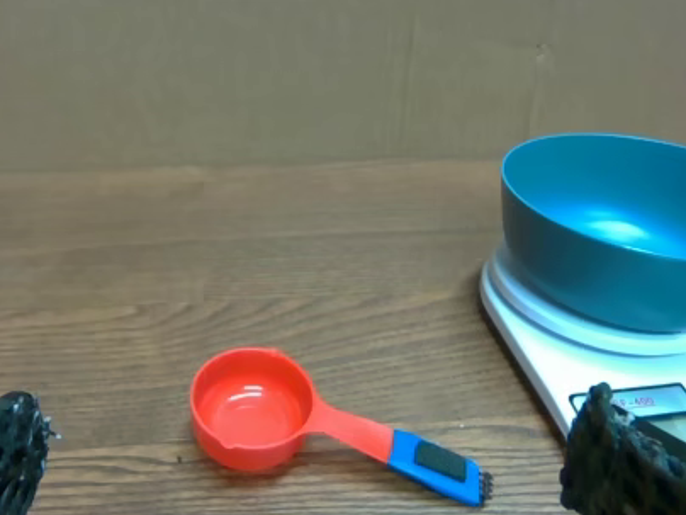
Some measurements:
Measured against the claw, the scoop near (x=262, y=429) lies left.
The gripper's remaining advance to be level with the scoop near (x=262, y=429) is 14.2 cm.
